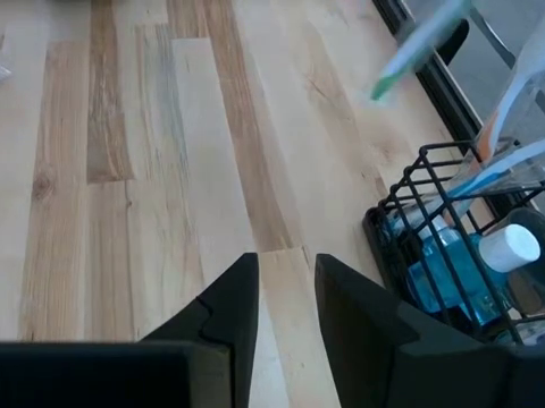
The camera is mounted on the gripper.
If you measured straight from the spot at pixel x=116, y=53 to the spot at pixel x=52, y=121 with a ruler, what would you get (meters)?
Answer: approx. 0.108 m
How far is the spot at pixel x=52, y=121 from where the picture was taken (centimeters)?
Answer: approx. 33.2 cm
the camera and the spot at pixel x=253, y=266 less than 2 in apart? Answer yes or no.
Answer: no
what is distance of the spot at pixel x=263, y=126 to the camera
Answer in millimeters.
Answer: approx. 364 mm
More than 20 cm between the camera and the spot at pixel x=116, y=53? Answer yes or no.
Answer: yes
